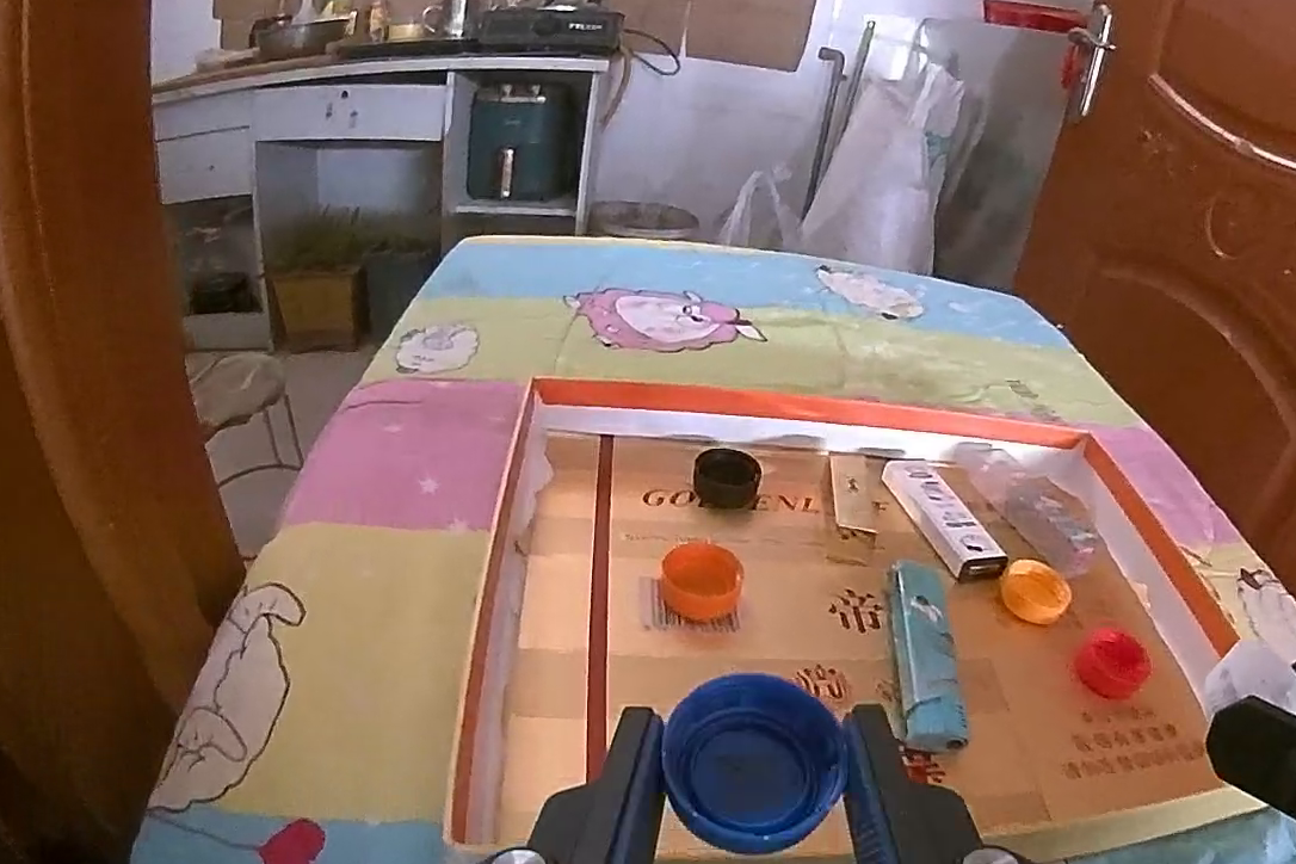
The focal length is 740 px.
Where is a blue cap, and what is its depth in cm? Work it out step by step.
Pixel: (754, 763)
Edges: (754, 673), (754, 855)
Size in pixels = 855 - 673 = 182 px
True size ~ 3.0 cm
Distance from the camera = focal length * true size / size in pixels = 740 * 3.0 / 182 = 12.2 cm
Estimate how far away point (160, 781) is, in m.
0.164
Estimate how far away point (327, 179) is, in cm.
154.8
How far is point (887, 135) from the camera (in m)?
1.342
